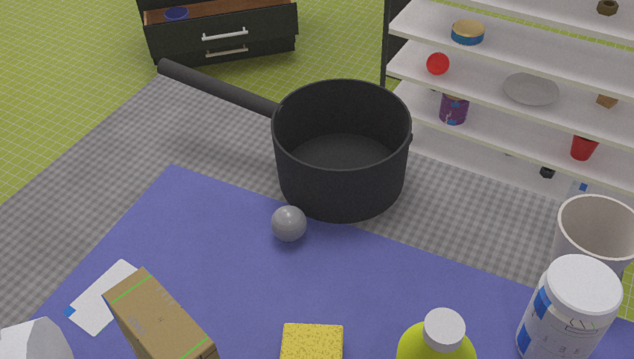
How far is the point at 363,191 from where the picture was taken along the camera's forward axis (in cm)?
64.9

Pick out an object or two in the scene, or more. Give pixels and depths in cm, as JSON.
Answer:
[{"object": "jar", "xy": [570, 310], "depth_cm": 47.0}, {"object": "ball", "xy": [288, 223], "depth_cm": 64.3}, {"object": "cup", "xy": [596, 230], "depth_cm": 62.2}, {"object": "pot", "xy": [327, 140], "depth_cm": 78.8}]

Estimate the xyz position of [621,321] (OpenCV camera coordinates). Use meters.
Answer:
(0.318, 0.148, 0.587)

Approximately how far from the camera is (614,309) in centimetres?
46.5

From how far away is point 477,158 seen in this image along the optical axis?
1.759 m

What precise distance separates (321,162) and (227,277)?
0.208m

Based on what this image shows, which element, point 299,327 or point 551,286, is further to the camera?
point 299,327

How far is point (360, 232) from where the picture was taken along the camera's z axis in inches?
26.74

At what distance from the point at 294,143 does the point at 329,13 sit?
1.776 metres

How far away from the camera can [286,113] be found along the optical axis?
0.725 m

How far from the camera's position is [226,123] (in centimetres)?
82.8

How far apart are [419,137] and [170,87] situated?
109.8 cm

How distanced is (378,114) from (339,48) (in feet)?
5.063

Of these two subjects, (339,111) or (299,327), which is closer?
(299,327)

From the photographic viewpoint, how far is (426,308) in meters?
0.605

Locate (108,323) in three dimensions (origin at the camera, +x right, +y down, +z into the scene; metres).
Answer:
(-0.224, 0.155, 0.605)

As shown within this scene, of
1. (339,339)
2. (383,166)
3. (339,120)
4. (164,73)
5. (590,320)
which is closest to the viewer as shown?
(590,320)

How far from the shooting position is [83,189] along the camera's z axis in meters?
0.745
